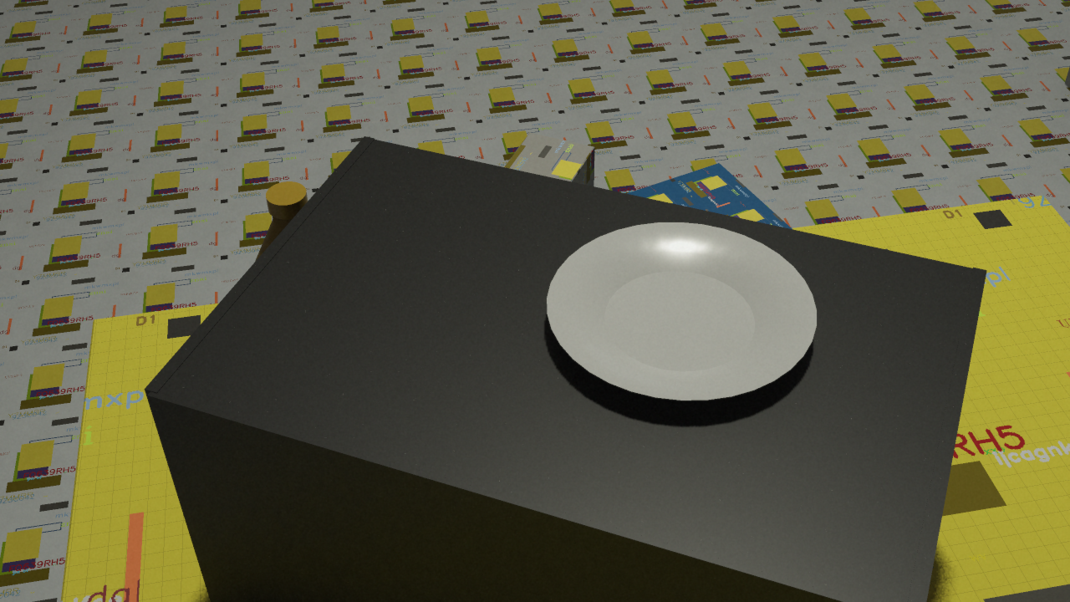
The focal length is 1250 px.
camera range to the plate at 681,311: 0.8 meters.
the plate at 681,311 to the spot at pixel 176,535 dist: 0.4 meters.
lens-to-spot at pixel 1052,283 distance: 1.2 meters.
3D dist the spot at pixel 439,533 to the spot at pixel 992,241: 0.7 meters.
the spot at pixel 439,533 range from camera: 0.7 meters.
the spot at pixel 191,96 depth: 2.8 meters.
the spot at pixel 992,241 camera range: 1.2 meters.
